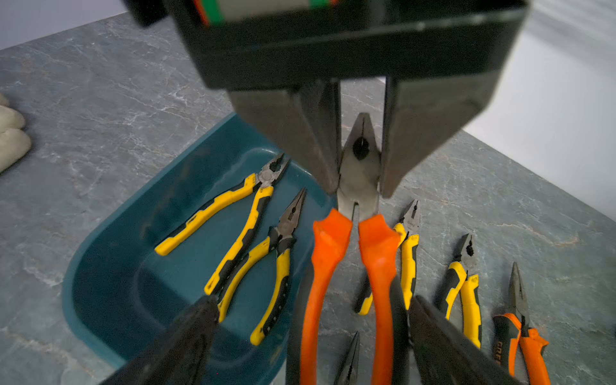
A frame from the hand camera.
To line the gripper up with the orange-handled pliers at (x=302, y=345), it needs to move 3 millimetres left.
